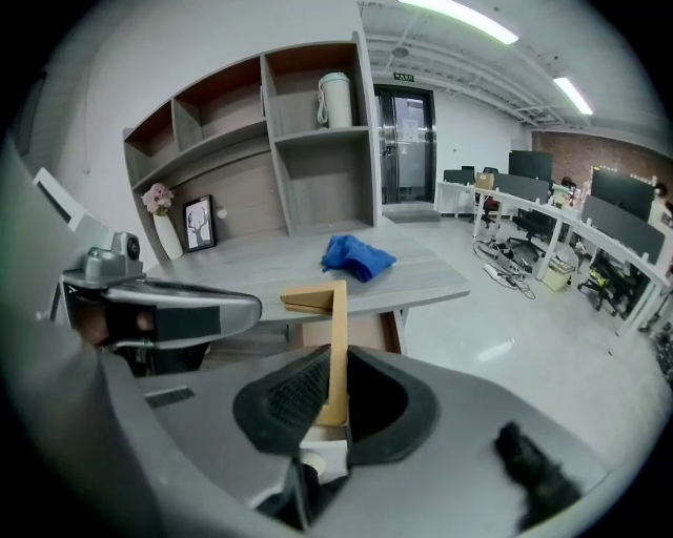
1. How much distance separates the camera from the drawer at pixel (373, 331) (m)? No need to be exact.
0.30 meters.
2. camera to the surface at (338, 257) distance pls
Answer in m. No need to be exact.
0.27 meters.
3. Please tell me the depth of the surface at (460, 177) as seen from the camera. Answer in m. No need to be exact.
2.05 meters.
